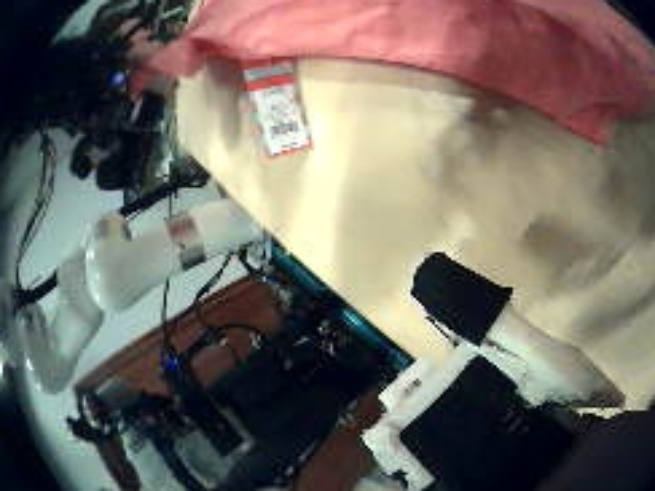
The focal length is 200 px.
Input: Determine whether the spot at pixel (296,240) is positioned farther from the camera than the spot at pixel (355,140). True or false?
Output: True
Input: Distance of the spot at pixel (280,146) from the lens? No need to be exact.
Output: About 164 millimeters
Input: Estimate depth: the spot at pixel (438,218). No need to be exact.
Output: About 120 millimeters
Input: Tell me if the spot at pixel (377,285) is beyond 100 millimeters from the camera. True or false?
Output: True
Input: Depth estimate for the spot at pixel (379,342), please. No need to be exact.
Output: About 290 millimeters
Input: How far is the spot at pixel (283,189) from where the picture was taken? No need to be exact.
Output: About 223 millimeters
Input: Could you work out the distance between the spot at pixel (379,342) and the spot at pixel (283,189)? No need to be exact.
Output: About 260 millimeters
